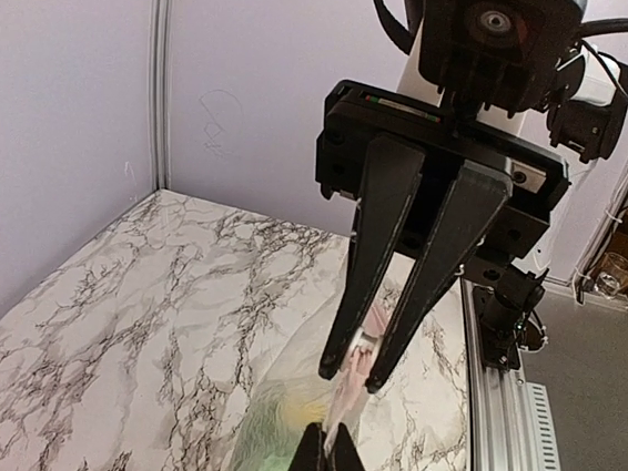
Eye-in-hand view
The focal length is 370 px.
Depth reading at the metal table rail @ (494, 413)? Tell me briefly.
About 44.0 cm.
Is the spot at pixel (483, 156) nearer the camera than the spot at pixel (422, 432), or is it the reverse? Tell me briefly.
Looks like the spot at pixel (483, 156).
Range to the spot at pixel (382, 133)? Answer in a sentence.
The camera is 12.6 cm from the spot at pixel (382, 133).
